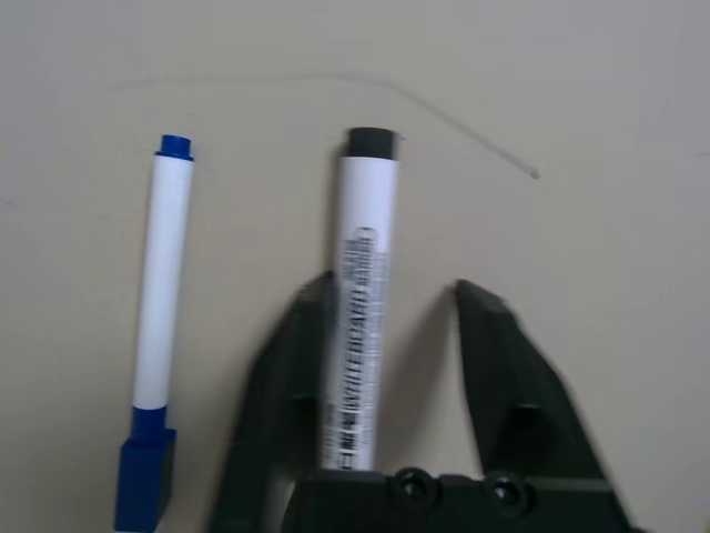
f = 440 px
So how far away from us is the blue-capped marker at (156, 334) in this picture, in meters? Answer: 0.121 meters.
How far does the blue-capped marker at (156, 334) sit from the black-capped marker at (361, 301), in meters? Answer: 0.058 meters.
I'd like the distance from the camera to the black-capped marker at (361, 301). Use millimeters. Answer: 115 millimeters.
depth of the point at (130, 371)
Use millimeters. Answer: 123 millimeters.
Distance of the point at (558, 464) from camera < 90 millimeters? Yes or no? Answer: Yes.
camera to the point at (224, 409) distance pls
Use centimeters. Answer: 12.9 centimeters.
